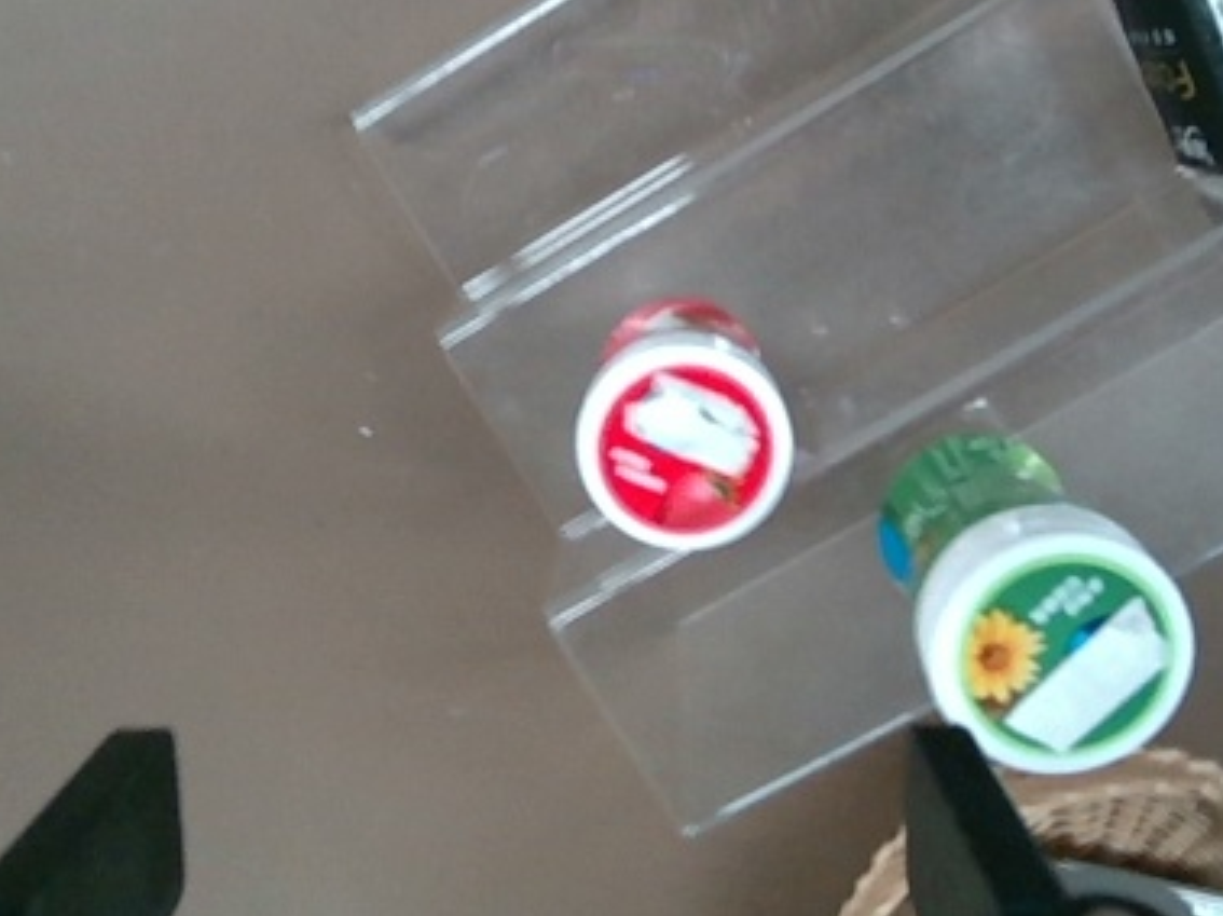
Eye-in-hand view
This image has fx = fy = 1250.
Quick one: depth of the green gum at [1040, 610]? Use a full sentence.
The green gum at [1040, 610] appears at a camera distance of 25.6 cm.
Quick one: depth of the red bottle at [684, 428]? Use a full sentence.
The red bottle at [684, 428] appears at a camera distance of 31.5 cm.
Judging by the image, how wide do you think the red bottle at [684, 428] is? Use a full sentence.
For the red bottle at [684, 428], the width is 5.7 cm.
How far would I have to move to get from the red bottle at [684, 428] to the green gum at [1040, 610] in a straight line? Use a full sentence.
Measured in 3D, the distance from the red bottle at [684, 428] to the green gum at [1040, 610] is 9.7 cm.
